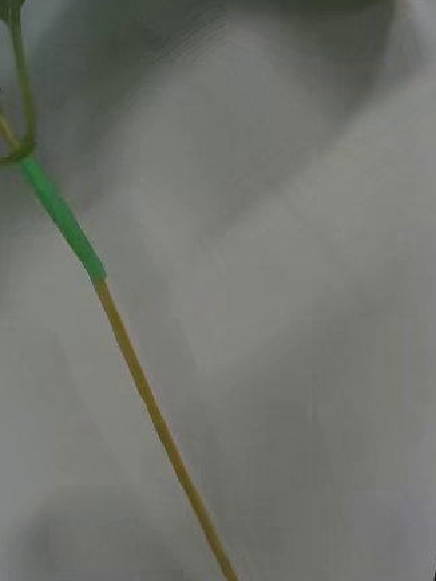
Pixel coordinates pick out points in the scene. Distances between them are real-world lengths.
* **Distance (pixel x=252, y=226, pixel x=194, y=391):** 5 cm.
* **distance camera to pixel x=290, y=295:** 16 cm.
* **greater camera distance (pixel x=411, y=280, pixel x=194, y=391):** Pixel x=411, y=280.
